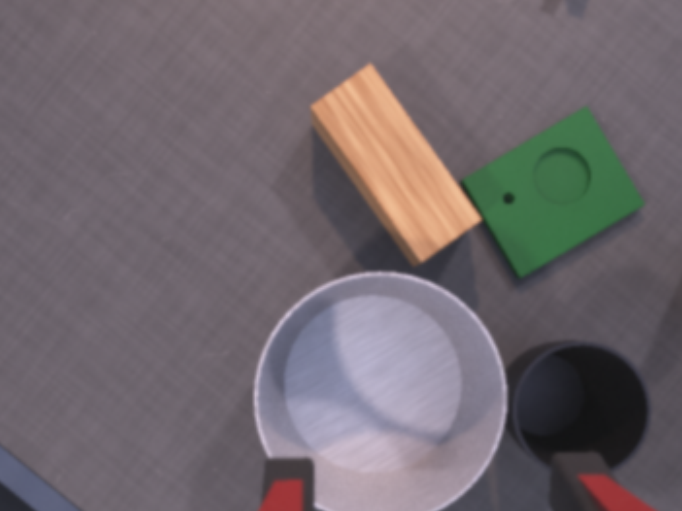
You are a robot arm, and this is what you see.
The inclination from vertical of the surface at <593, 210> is 90 deg.
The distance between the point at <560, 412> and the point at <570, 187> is 14.2 cm.
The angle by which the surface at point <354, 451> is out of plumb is 90 deg.
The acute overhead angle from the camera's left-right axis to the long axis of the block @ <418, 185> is 55 deg.
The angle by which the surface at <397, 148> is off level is 0 deg.
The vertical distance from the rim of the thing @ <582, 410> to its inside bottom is 9.2 cm.
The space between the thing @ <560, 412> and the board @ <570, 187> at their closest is 4.5 cm.
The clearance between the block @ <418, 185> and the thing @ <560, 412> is 7.7 cm.
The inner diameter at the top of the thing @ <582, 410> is 6.9 cm.
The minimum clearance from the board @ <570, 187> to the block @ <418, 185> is 1.0 cm.
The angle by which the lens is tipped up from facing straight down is 3 deg.
